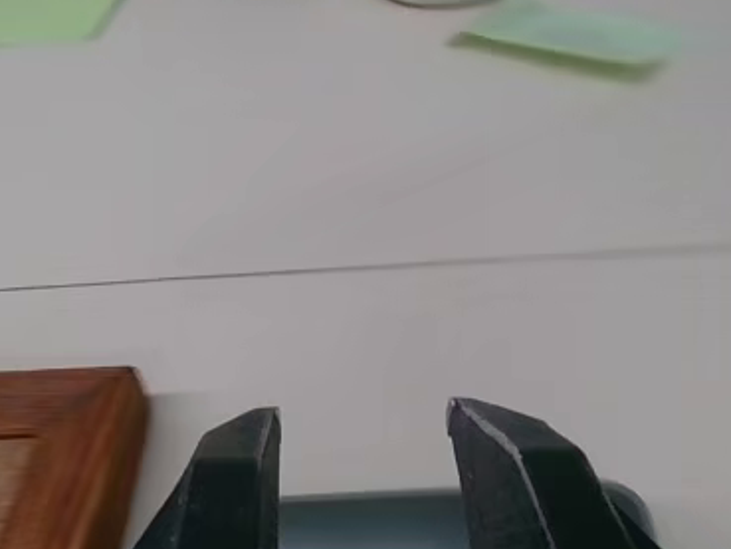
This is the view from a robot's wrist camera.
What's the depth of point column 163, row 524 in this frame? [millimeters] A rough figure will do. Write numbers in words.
Sixty-eight millimetres

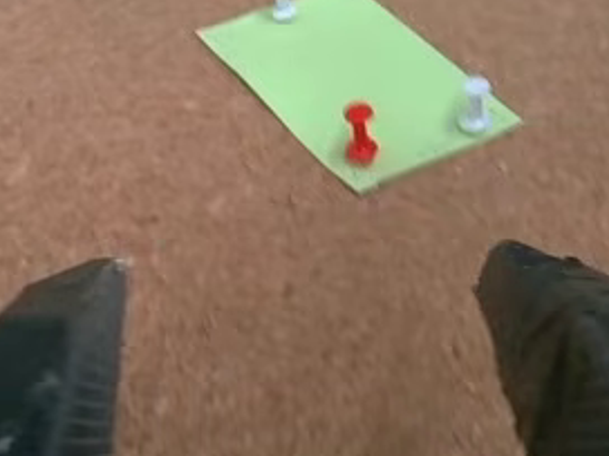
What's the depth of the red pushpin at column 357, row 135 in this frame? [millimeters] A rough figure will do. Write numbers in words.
Two hundred two millimetres

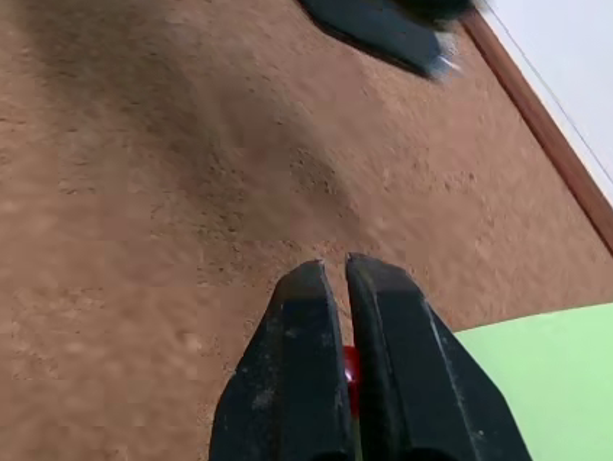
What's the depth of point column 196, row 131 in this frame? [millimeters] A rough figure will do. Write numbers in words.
One hundred seventy-one millimetres

